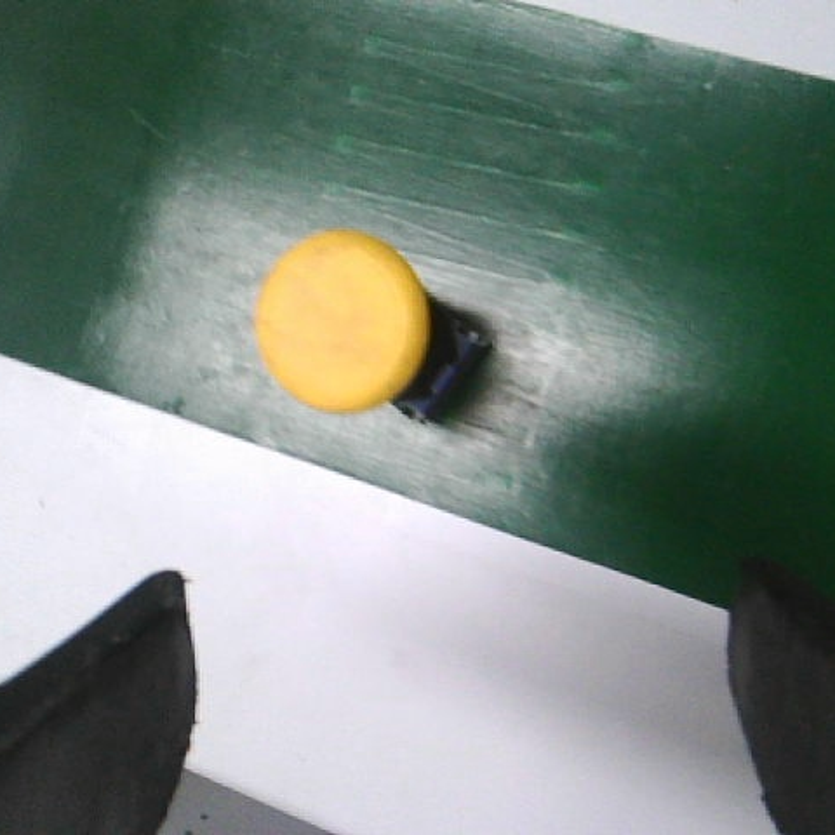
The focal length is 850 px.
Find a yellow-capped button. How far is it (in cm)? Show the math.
Location: (343, 312)
Edges: (280, 259), (406, 385)
Size in pixels = sqrt((406 - 280)^2 + (385 - 259)^2) = 178 px
True size ≈ 3.9 cm
Depth = focal length * true size / size in pixels = 850 * 3.9 / 178 = 18.6 cm
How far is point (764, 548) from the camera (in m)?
0.237
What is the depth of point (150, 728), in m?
0.098
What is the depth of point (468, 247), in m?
0.251
